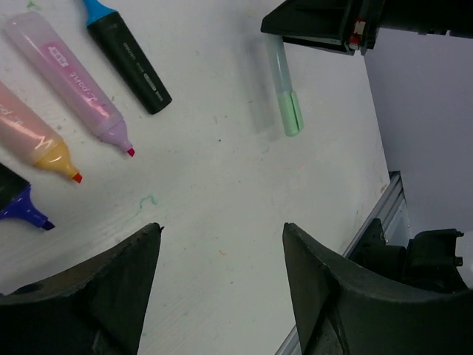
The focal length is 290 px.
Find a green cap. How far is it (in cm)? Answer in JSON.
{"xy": [290, 109], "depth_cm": 29.5}
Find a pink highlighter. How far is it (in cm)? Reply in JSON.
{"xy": [28, 29], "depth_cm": 16.8}
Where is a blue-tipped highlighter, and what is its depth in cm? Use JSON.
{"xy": [15, 188], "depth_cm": 15.5}
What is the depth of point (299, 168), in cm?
39.1
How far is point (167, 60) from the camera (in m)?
0.25
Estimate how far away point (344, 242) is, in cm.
47.2
